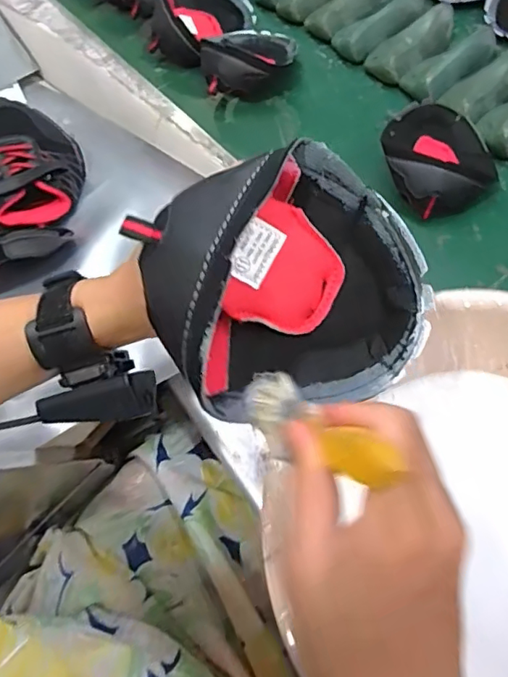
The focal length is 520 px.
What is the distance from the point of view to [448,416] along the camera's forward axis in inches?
18.89

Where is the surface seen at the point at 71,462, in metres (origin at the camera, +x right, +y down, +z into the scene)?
(-0.155, 0.100, 0.523)

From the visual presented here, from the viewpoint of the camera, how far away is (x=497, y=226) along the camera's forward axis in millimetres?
610

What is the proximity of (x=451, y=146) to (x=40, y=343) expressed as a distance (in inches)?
22.65

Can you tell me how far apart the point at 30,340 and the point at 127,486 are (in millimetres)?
243

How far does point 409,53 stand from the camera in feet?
2.42

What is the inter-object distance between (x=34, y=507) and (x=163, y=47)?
70.8 centimetres

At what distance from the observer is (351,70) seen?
0.79 metres

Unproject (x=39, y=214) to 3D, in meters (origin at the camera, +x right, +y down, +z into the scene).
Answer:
(-0.260, -0.163, 0.682)

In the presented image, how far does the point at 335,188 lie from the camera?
298 mm

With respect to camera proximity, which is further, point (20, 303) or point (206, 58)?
point (206, 58)

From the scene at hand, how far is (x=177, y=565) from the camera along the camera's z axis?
498mm

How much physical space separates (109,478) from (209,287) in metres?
0.35

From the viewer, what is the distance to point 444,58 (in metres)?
0.69

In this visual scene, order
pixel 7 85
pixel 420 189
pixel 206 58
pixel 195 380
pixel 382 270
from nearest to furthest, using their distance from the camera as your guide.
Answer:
1. pixel 195 380
2. pixel 382 270
3. pixel 420 189
4. pixel 206 58
5. pixel 7 85

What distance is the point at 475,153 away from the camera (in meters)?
0.65

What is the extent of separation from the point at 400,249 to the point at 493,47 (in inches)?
24.92

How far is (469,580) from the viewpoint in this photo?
44.2cm

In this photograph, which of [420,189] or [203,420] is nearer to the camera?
[203,420]

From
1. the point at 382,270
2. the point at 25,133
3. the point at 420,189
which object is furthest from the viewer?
the point at 25,133

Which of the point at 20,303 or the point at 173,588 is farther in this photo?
the point at 173,588

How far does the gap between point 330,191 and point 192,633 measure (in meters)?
0.36

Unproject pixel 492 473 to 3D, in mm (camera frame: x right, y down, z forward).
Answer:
(213, 115, 461)
